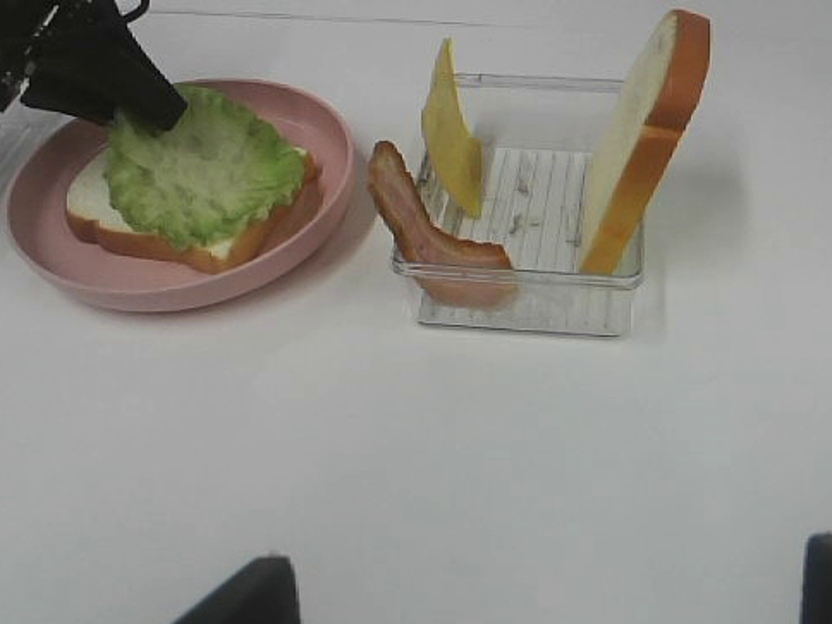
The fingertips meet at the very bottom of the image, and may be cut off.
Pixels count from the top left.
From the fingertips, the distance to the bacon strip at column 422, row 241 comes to 35.7cm.
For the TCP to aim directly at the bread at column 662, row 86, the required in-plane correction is 6.7cm right and 5.6cm up.
